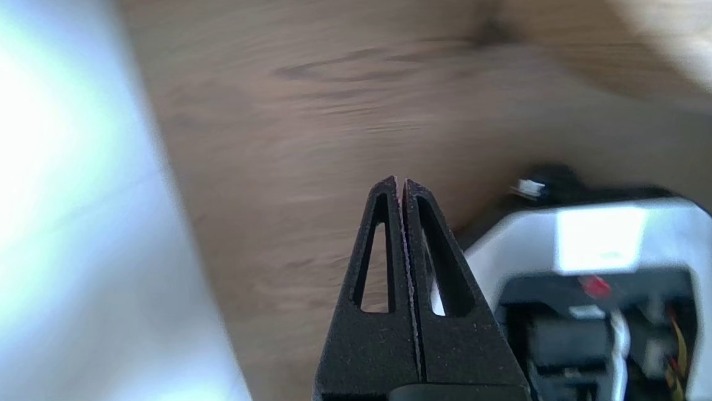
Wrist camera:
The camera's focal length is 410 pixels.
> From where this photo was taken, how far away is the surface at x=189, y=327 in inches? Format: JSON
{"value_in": 36.1}
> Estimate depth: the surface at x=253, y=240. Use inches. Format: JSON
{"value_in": 38.8}
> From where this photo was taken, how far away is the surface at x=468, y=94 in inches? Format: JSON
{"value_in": 31.7}
